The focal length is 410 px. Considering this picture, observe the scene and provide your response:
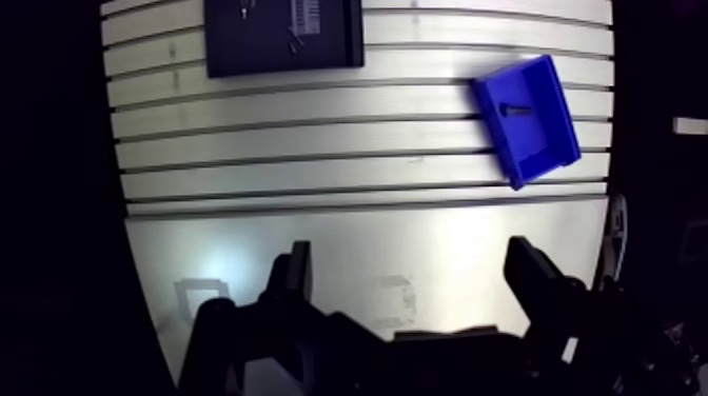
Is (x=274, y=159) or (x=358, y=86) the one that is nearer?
(x=358, y=86)

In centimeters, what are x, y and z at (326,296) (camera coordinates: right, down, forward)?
(-2.0, 15.0, 63.3)

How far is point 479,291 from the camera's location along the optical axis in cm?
61.6

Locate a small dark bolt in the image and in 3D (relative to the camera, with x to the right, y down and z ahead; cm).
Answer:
[514, 109], at (25.1, -13.3, 52.8)

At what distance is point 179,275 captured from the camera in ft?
2.033

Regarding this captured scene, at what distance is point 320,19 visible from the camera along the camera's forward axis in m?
0.500

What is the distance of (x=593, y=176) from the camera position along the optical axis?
56.5 cm

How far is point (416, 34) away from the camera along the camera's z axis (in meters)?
0.508

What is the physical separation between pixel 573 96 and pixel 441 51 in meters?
0.220

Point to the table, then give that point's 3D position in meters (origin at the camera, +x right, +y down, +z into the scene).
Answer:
(315,137), at (-0.032, -0.090, 0.559)

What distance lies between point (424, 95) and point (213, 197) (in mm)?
342

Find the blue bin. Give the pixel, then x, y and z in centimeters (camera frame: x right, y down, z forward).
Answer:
(536, 132), at (29.4, -10.4, 54.4)

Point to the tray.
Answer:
(232,54)

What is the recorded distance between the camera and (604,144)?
0.546 m

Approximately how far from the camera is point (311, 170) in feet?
1.881

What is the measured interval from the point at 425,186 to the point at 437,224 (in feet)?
0.194

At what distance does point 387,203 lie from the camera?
0.588 m

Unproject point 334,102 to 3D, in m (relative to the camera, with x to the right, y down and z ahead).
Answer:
(-0.006, -0.136, 0.543)

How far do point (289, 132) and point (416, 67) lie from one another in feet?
0.648

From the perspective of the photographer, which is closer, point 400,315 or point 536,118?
point 536,118
